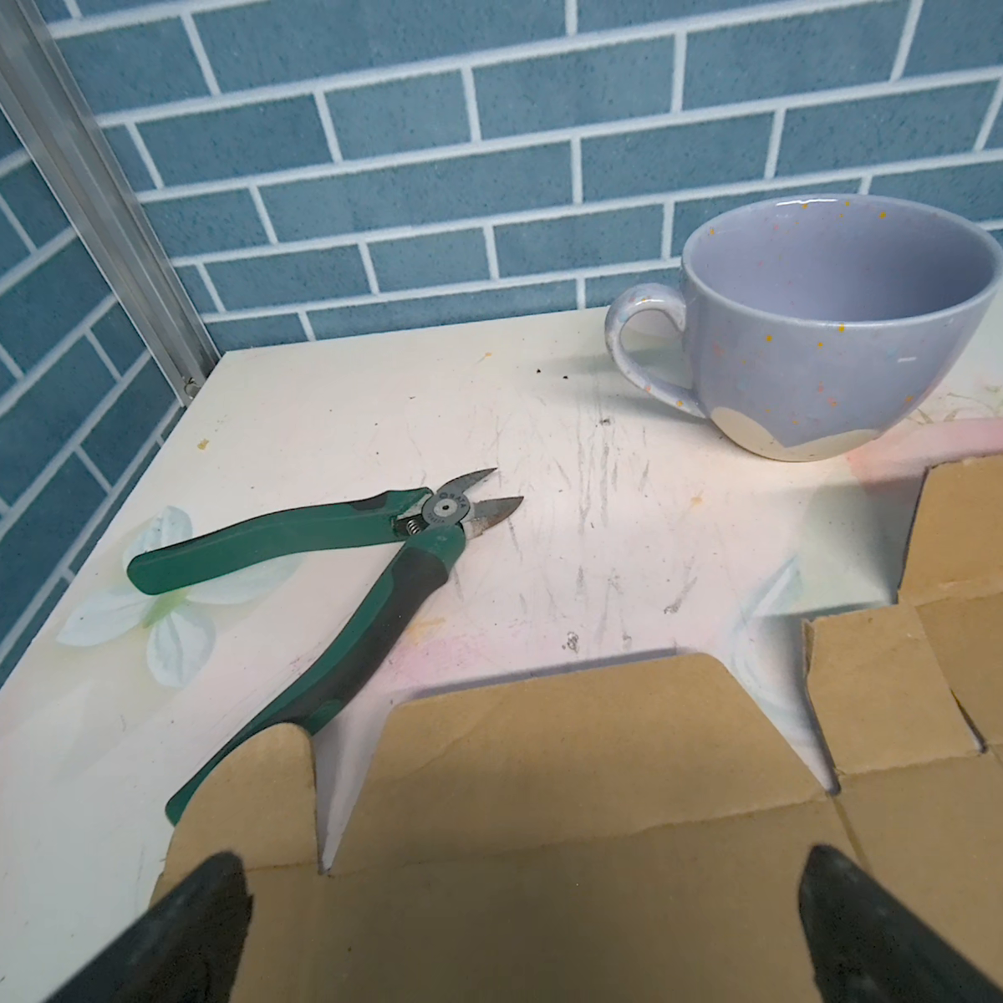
**Question:** Moving the lilac cup toward the cardboard at (603, 782): up or down, as seen in the picture?
**Answer:** down

**Question:** At a 20 centimetres opening, is the lilac cup too wide for the gripper fingers? Reply YES or NO.
**Answer:** NO.

**Question:** Which way across the photo must the cardboard at (603, 782) be dragged so that it reaches the lilac cup? Answer right or left.
**Answer:** right

